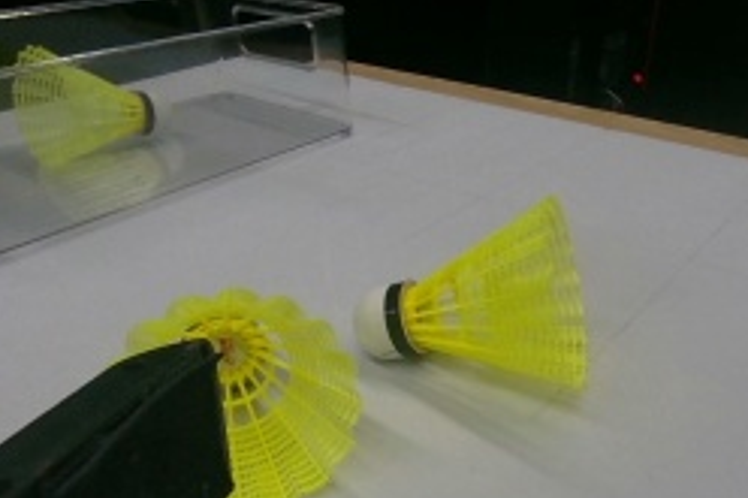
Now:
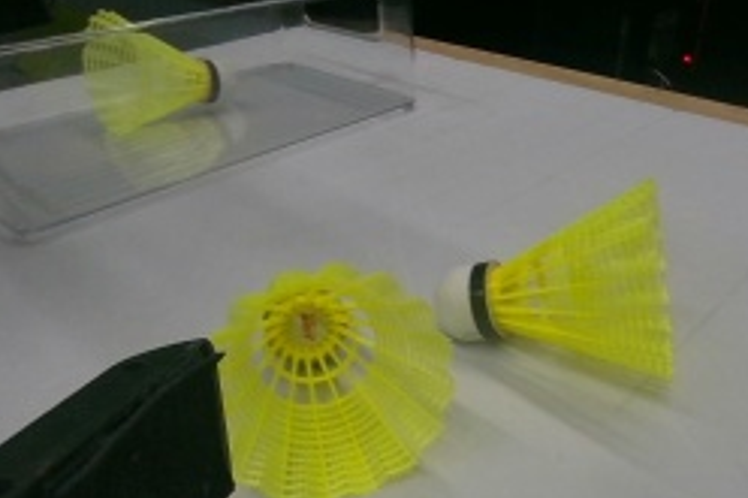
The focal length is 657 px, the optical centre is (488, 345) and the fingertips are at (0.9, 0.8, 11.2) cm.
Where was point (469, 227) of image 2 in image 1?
[397, 249]
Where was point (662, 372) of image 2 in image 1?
[574, 383]
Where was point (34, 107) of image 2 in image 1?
out of view
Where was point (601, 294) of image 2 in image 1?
[513, 308]
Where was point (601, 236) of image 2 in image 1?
[510, 252]
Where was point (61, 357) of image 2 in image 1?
out of view
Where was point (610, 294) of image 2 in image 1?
[522, 308]
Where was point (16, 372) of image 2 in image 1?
out of view
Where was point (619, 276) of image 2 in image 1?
[530, 290]
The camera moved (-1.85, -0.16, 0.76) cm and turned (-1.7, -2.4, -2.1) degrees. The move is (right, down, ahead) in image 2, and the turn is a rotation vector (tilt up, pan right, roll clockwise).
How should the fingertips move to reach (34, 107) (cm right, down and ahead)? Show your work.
Match in image 1: out of view, so can't triangulate
Estimated depth ≈ 26.4 cm
Right of the camera ≈ -18.5 cm
Down from the camera ≈ -9.7 cm
From the fingertips = (right, down, depth) − fingertips = (-18.5, -9.7, 26.4) − (0.9, 0.8, 11.2) = (-19.4, -10.5, 15.2) cm
Is that point where the fingertips would close? no
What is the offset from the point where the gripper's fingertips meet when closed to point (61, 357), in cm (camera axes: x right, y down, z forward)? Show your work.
Match in image 1: out of view, so can't triangulate
Estimated depth ≈ 22.2 cm
Right of the camera ≈ -14.6 cm
Down from the camera ≈ 0.4 cm
From the fingertips = (right, down, depth) − fingertips = (-14.6, 0.4, 22.2) − (0.9, 0.8, 11.2) = (-15.5, -0.4, 11.0) cm
Is that point where the fingertips would close? no
